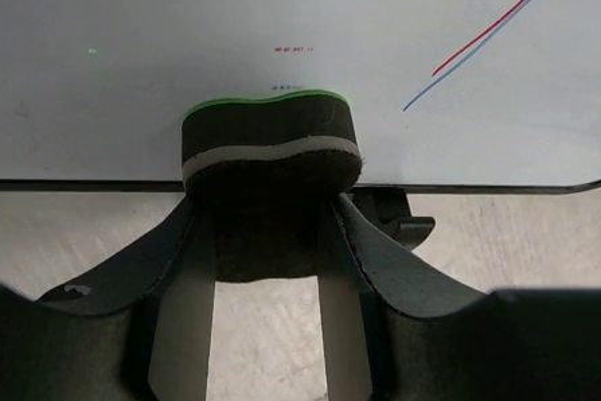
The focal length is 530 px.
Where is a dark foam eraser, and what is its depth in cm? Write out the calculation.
Location: (270, 135)
Endpoints: (181, 159), (355, 138)
Size in the image = √((355 − 181)² + (159 − 138)²) = 175 px
Actual size ≈ 3.9 cm
Depth = focal length × actual size / size in the image = 530 × 3.9 / 175 = 11.8 cm
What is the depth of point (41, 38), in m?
0.104
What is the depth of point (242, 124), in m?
0.116
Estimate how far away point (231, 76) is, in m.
0.116
